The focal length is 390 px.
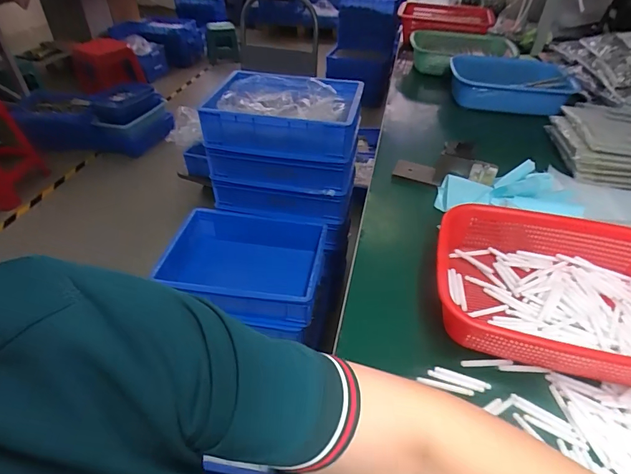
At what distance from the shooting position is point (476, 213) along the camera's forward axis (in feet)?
1.750

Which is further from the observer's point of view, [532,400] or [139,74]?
[139,74]

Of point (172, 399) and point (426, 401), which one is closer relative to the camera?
point (172, 399)

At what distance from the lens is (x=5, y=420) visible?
0.152 metres

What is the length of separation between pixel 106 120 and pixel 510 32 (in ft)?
6.308

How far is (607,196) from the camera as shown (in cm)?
70.5

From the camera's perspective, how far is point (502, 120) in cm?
97.3

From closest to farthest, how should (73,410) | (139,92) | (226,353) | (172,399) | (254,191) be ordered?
1. (73,410)
2. (172,399)
3. (226,353)
4. (254,191)
5. (139,92)

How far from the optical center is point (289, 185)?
43.33 inches

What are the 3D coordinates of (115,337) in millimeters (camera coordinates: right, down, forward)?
(-91, 46, 179)

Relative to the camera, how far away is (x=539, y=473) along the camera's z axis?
0.250 m

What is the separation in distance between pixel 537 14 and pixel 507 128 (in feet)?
1.935

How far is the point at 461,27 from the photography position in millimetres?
1248

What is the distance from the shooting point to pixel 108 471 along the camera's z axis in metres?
0.171

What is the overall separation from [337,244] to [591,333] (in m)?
0.805

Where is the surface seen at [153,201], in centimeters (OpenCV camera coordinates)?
(-82.0, -17.9, 199.8)

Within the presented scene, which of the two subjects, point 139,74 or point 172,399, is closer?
point 172,399

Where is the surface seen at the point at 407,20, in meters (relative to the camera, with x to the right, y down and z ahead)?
(0.301, -0.708, 1.291)

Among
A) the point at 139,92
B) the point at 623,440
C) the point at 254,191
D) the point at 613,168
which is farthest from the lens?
the point at 139,92

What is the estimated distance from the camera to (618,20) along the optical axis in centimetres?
116.0

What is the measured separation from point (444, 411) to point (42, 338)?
23.6 cm

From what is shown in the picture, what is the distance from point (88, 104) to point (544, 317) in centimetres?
239.8

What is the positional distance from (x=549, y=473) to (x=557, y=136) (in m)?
0.726
